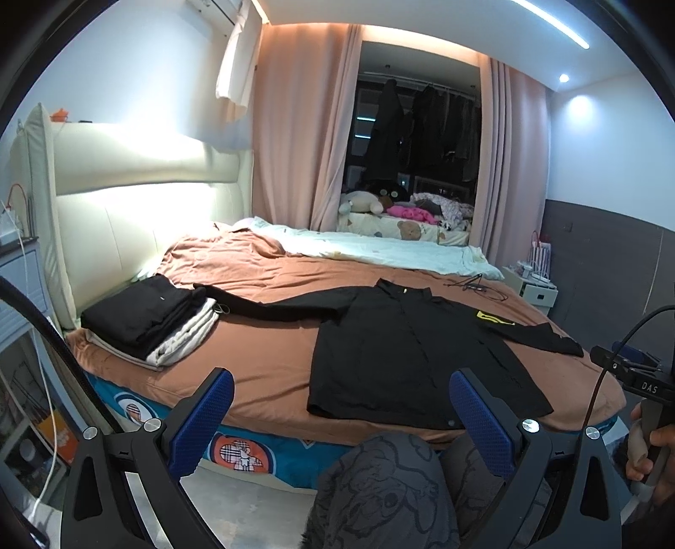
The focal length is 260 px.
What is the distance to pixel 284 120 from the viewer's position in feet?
5.009

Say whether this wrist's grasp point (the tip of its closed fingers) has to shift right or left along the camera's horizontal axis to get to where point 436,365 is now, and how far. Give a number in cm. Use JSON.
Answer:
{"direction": "right", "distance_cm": 23.2}

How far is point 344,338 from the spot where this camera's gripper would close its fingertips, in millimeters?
524

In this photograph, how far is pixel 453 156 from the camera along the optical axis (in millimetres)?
2002

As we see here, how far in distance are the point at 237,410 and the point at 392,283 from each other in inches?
32.75

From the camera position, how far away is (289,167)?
1703 millimetres

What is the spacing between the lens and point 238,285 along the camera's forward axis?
2.978ft

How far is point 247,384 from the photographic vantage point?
0.449 metres

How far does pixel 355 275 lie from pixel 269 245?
469 millimetres

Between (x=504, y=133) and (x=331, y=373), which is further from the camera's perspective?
(x=504, y=133)

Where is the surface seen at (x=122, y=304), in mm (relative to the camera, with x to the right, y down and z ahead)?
(-550, 32, 481)

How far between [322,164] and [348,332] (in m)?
1.451

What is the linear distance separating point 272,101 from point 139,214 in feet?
4.283

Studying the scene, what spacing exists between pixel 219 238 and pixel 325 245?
0.621m

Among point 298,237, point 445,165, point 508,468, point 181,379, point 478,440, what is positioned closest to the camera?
point 508,468

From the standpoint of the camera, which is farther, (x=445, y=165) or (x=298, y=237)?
(x=445, y=165)

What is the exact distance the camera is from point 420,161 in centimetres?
211.6

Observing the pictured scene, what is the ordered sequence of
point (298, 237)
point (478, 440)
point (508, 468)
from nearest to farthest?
point (508, 468) < point (478, 440) < point (298, 237)

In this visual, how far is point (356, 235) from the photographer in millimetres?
1808

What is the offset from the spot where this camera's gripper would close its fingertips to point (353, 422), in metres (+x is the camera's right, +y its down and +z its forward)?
(0.023, 0.189, 0.273)

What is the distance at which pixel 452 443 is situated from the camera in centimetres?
39.1

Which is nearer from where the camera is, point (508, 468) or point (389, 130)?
point (508, 468)

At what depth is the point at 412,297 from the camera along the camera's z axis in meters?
0.981

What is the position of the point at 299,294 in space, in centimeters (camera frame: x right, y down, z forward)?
(-14.6, 1.0, 92.2)

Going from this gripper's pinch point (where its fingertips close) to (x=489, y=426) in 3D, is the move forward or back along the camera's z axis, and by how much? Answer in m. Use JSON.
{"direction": "back", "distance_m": 0.059}

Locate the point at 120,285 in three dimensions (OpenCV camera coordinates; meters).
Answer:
(-0.810, -0.023, 0.698)

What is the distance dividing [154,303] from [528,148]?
2607 mm
